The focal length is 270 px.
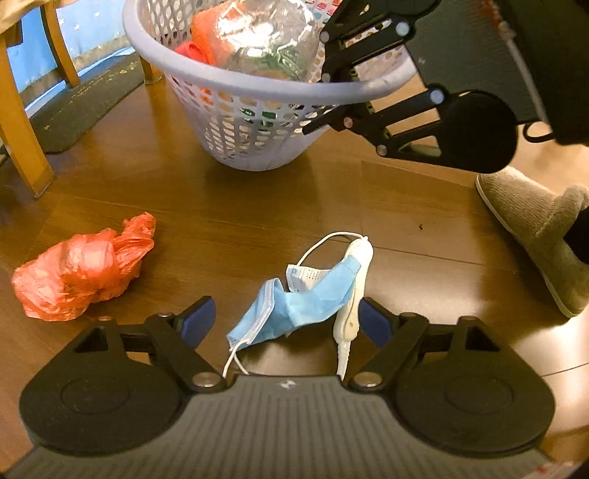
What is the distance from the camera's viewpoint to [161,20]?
16.4 cm

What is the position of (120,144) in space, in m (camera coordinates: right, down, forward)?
(-0.273, -0.142, 0.359)

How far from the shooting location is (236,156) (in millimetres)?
273

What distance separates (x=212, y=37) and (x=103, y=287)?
226mm

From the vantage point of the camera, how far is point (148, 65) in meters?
0.467

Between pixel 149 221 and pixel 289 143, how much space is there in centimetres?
15.4

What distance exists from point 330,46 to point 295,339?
216 millimetres

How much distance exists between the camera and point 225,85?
0.126 m

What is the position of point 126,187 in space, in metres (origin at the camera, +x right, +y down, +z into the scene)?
(-0.212, -0.059, 0.303)

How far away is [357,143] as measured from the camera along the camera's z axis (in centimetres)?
38.0

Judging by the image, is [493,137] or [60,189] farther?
[60,189]

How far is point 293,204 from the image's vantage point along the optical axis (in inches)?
11.76

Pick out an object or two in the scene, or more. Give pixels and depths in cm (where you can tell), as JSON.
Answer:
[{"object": "white toothbrush", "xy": [355, 291]}, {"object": "dark mat", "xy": [79, 109], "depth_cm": 44.7}, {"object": "crumpled orange plastic bag", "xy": [83, 267], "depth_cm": 17.0}, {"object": "blue face mask", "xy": [306, 300], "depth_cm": 18.1}]

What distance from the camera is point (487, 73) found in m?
0.081

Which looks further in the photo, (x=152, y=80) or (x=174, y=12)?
(x=152, y=80)

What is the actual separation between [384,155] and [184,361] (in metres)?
0.152

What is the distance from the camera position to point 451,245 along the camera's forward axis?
0.915 feet
